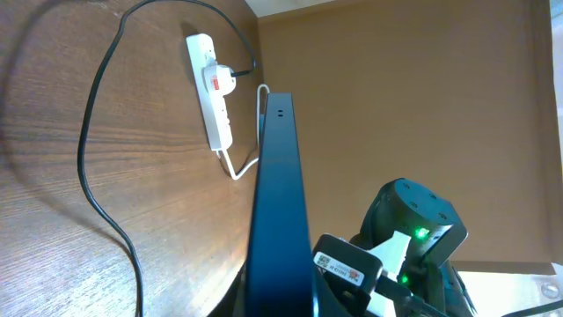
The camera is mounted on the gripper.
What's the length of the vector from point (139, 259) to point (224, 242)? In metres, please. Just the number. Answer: 0.232
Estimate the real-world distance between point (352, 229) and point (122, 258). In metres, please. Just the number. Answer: 0.729
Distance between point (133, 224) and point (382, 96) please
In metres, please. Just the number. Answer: 0.763
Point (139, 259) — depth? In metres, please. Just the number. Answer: 0.335
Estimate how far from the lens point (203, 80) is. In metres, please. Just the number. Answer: 0.492
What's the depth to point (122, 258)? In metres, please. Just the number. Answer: 0.311
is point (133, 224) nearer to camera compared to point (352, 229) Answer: yes
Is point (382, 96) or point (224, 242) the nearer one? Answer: point (224, 242)
